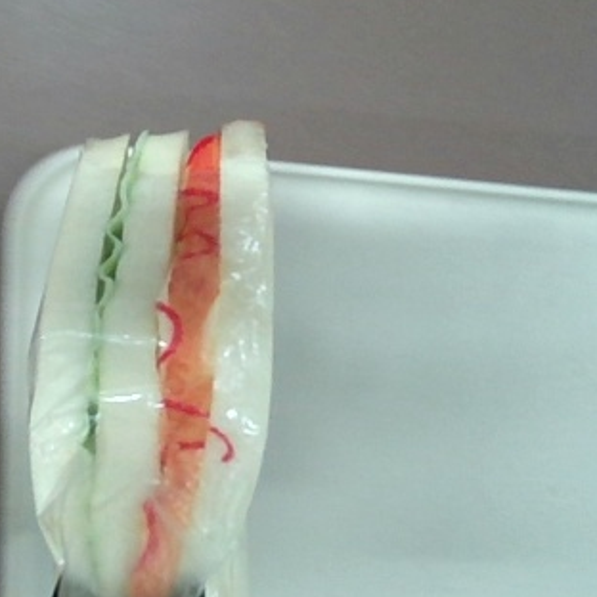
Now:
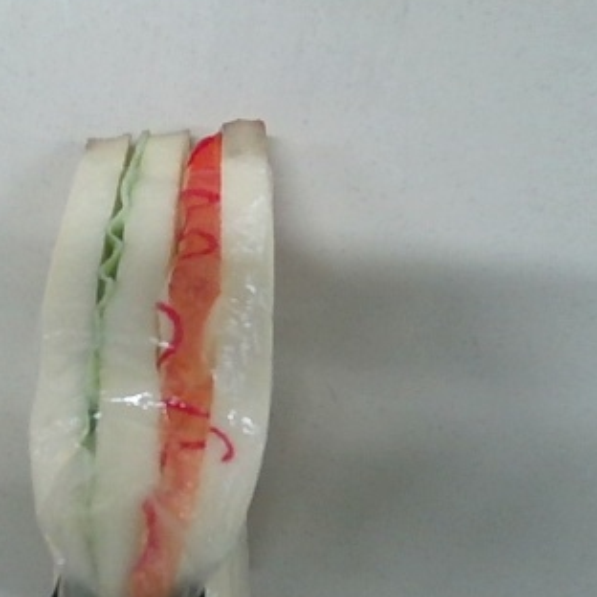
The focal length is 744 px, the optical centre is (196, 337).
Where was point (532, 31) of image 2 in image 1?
out of view
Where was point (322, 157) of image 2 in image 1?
[557, 341]
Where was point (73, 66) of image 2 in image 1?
[396, 288]
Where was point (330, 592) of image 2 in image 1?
out of view
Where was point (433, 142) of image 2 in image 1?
out of view
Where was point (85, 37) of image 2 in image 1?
[406, 270]
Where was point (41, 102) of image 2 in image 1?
[372, 312]
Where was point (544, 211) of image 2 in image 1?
out of view
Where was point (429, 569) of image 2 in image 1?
out of view
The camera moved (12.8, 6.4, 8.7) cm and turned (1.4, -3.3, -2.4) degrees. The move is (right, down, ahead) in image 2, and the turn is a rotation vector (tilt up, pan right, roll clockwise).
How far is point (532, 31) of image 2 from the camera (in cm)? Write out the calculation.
In image 1: out of view, so can't triangulate
Estimated depth ≈ 19.1 cm
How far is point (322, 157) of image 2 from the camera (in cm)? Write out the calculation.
In image 1: (557, 341)
Lens distortion: small
Corrected for the turn = (557, 341) rotated by (-1.4, 3.3, 2.4) degrees = (611, 376)
Shift in x = 611 − 322 = 289 px
Pixels from centre = 611 − 196 = 415 px
Depth = (focal length × move right − pixels from centre × move ahead) / shift = (744 × 12.8 − 415 × 8.7) / 289 = (9523.2 − 3610.5) / 289 = 5912.7 / 289 = 20.5 cm
